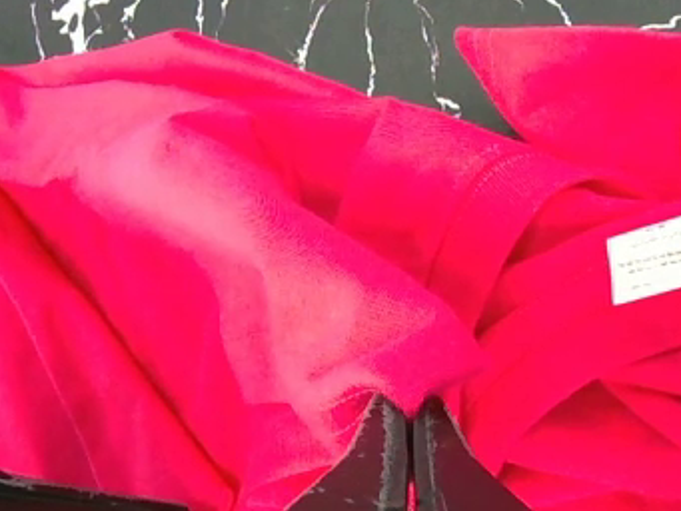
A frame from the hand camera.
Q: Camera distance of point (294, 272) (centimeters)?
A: 19.1
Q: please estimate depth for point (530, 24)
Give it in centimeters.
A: 26.8
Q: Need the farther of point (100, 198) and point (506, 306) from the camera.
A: point (100, 198)
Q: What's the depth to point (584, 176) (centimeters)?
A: 20.0
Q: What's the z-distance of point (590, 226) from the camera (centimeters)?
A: 19.8
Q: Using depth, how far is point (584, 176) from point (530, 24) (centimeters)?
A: 9.0
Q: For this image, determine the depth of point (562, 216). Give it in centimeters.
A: 20.0
